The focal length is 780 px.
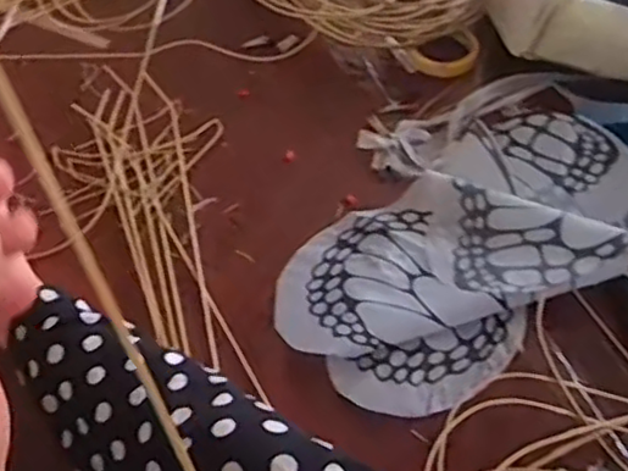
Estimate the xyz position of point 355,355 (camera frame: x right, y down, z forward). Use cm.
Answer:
(4.1, 11.9, 78.1)

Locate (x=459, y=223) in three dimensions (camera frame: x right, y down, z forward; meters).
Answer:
(0.157, -0.013, 0.856)

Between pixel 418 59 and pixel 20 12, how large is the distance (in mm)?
570

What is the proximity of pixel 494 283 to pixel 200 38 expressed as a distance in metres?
0.510

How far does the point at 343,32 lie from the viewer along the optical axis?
42.35 inches

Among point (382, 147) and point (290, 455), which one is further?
point (382, 147)

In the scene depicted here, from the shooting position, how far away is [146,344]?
716mm

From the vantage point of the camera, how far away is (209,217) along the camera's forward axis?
897 millimetres

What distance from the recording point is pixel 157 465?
61.0 centimetres

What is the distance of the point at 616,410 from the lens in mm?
735

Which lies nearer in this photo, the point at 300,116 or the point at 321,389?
the point at 321,389

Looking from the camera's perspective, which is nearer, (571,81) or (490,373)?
(490,373)

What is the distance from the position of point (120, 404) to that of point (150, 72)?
19.52 inches

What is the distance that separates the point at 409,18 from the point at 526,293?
43.0 centimetres

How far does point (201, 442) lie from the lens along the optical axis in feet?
1.908

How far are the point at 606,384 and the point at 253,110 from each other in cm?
52.2

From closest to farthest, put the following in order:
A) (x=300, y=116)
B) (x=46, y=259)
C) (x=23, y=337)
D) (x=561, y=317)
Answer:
(x=23, y=337)
(x=561, y=317)
(x=46, y=259)
(x=300, y=116)

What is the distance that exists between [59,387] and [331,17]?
625mm

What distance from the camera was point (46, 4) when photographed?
3.612ft

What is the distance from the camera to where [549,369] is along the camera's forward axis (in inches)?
29.48

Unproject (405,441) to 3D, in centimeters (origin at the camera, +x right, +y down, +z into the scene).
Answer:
(8.5, 19.2, 73.4)

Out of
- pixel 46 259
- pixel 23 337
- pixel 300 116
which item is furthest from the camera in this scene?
pixel 300 116

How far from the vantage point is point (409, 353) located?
0.782 metres
